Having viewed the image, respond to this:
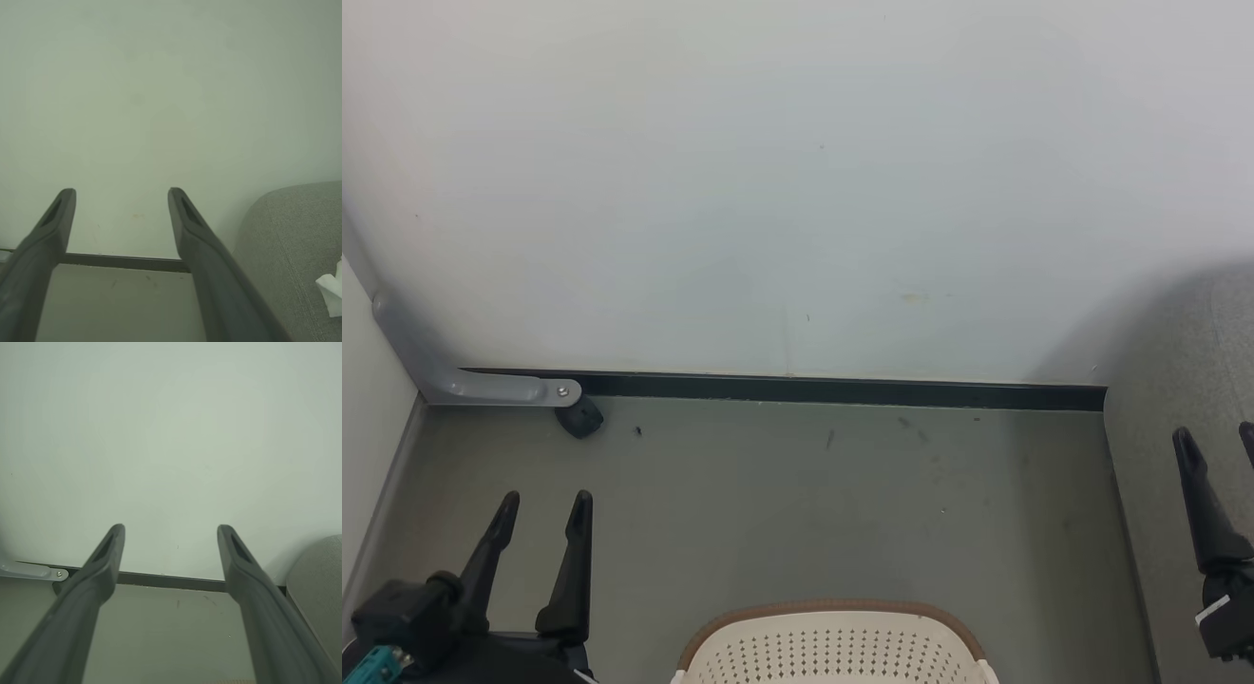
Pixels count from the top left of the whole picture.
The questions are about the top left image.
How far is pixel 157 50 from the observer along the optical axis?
1.355ft

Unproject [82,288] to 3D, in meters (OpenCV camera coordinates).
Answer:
(-0.260, 0.352, 0.648)

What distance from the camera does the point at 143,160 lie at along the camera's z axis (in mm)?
524

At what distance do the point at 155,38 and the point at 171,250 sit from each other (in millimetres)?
517

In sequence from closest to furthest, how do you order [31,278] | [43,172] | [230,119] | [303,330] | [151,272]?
1. [31,278]
2. [303,330]
3. [230,119]
4. [43,172]
5. [151,272]

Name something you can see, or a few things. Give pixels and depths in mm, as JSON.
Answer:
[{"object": "seat", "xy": [282, 237], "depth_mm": 358}]

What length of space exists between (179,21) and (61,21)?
218 millimetres

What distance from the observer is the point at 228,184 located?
1.748 feet

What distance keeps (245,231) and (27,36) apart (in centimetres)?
56.9

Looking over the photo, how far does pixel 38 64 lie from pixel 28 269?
506 millimetres

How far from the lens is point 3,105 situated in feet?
1.591

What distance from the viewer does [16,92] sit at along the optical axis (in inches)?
18.45

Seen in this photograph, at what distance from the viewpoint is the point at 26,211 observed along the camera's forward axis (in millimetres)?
644

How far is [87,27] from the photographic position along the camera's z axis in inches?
15.74

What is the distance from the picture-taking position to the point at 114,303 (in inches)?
23.90

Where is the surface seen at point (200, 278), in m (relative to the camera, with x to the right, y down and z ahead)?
(0.009, 0.034, 0.076)

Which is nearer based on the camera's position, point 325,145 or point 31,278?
point 31,278

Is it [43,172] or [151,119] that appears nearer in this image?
[151,119]
